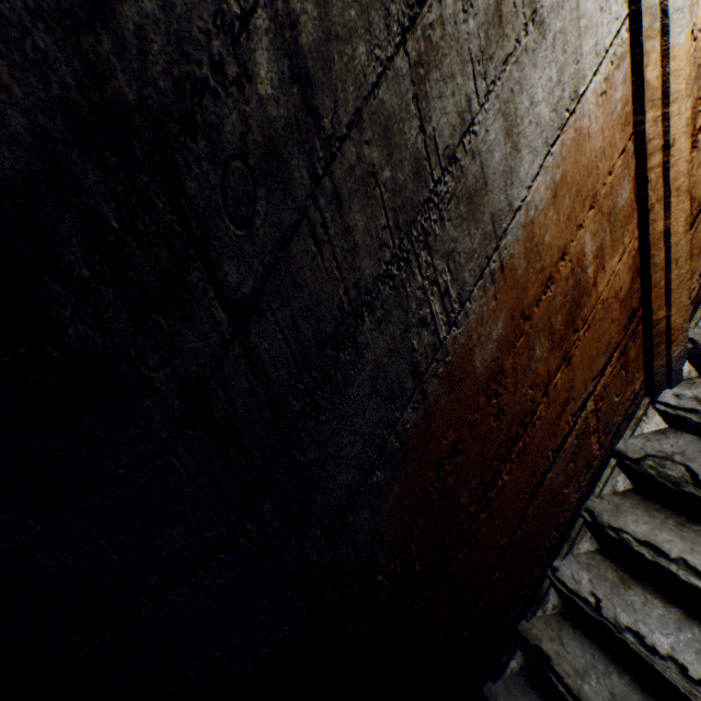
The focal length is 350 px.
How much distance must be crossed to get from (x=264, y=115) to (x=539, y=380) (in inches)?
46.6

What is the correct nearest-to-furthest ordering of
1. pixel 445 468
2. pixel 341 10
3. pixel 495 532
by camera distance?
pixel 341 10 → pixel 445 468 → pixel 495 532

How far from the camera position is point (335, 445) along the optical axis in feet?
3.20

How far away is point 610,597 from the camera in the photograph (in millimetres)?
1380

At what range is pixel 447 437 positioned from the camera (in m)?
1.14

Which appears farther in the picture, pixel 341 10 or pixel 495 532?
pixel 495 532

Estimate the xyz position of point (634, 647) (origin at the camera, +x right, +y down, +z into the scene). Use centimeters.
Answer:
(102, 107, 126)

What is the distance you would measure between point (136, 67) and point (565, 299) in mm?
1320

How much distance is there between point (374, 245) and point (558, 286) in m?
0.73

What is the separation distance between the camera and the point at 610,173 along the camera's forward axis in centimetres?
120

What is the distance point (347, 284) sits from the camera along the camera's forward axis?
890 mm

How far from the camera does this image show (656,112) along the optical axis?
3.85ft

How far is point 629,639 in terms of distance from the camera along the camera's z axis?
127 centimetres

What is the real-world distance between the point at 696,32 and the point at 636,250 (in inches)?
29.4

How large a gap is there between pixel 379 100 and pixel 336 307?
49 cm

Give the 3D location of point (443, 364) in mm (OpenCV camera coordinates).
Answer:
(283, 42, 1073)

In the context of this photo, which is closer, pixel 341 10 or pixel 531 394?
pixel 341 10

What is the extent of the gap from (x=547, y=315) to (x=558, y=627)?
1347 millimetres

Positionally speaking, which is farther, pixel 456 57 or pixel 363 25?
pixel 456 57

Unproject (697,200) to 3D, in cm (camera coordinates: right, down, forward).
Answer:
(143, -62, 144)

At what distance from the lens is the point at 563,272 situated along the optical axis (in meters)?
1.21

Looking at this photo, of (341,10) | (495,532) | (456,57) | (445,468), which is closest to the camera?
(341,10)

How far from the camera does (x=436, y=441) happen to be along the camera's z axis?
1129mm
